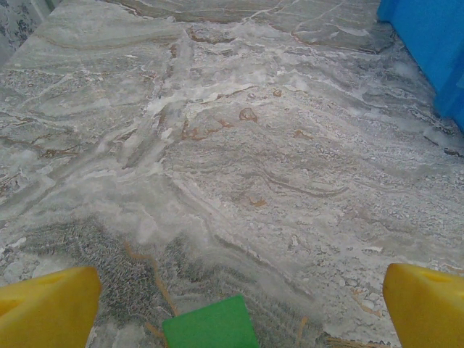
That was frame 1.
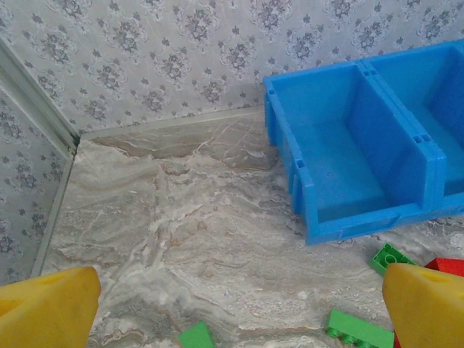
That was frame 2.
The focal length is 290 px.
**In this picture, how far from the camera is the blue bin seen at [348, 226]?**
338 mm

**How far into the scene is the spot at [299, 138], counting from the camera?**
494 mm

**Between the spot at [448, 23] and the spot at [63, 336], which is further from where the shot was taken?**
The spot at [448, 23]

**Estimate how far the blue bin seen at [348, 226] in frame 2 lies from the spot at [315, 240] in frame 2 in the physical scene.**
44 mm

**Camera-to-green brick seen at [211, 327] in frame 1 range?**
103 mm

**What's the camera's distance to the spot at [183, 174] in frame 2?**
482 mm

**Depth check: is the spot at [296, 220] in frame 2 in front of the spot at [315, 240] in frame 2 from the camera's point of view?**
No

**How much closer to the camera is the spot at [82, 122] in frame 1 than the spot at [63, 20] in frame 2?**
204 mm

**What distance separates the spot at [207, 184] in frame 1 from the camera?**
178 mm

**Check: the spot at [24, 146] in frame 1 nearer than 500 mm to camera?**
Yes

